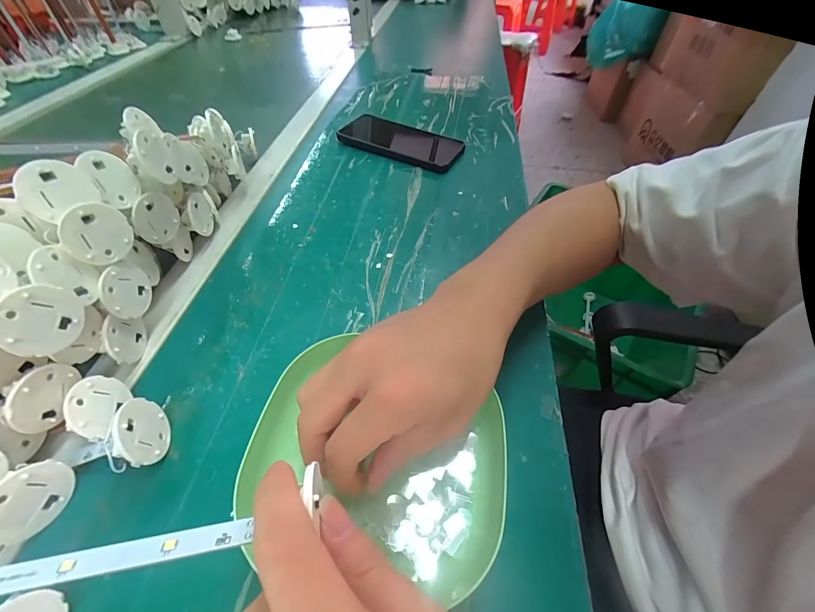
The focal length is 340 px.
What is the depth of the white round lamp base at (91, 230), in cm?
22.3
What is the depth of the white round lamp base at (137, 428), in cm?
20.4
